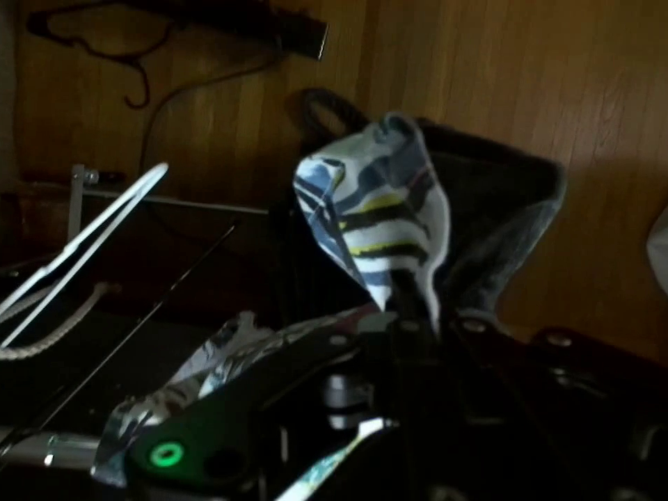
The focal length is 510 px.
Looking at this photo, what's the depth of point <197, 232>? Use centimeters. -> Its depth is about 119.6cm.
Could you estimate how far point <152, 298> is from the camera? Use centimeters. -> Roughly 120.9cm.
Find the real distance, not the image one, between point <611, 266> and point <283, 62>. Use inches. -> They're about 37.0in apart.
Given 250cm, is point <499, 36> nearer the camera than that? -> yep
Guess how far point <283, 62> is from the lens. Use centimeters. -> The camera is 116.6cm from point <283, 62>.
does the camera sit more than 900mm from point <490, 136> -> yep
